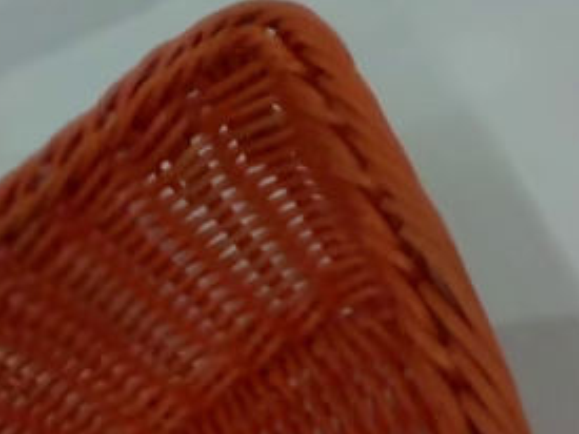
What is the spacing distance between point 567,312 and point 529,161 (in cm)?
7.8

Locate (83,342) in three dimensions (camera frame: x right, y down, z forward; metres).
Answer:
(-0.079, 0.048, 0.484)

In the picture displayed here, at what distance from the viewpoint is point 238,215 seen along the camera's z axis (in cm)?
47.4

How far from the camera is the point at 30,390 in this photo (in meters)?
0.480

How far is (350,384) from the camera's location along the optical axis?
0.477 metres

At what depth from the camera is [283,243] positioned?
48.3cm

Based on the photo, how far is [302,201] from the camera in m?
0.471

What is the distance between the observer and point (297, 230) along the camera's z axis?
479 millimetres

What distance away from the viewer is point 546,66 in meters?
0.571

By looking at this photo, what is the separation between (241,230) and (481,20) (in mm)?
188

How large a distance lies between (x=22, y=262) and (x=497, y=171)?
0.206 metres

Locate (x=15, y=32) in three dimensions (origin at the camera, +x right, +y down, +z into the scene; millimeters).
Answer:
(-145, -98, 670)

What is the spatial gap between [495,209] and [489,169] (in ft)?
0.071

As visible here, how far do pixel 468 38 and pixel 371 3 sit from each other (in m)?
0.057

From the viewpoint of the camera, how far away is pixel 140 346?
1.623 ft

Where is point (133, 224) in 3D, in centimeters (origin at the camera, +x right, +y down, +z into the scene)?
(-5.7, 0.3, 46.3)

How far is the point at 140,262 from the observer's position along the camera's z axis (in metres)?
0.474
